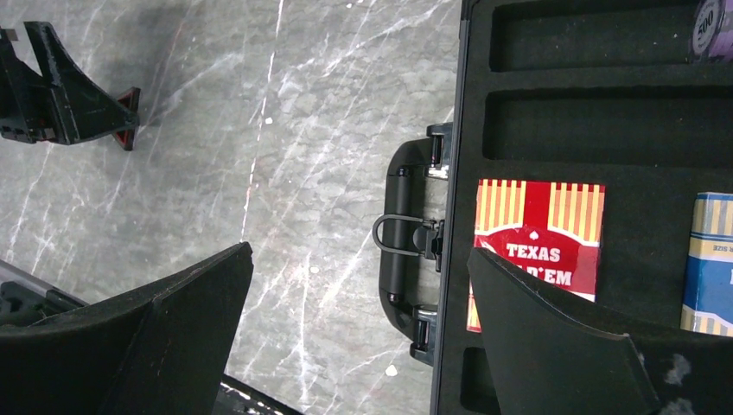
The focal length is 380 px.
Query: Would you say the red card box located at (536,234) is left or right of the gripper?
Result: Right
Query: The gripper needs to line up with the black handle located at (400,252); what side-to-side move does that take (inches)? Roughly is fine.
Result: Right by 1 in
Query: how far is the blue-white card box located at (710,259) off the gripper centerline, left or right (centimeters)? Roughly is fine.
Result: Right by 17 cm
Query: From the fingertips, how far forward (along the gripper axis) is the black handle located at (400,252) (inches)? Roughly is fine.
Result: Approx. 3 in
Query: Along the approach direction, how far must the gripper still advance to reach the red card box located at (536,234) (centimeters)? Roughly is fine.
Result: Approx. 4 cm
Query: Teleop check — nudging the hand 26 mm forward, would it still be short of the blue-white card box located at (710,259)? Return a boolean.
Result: False
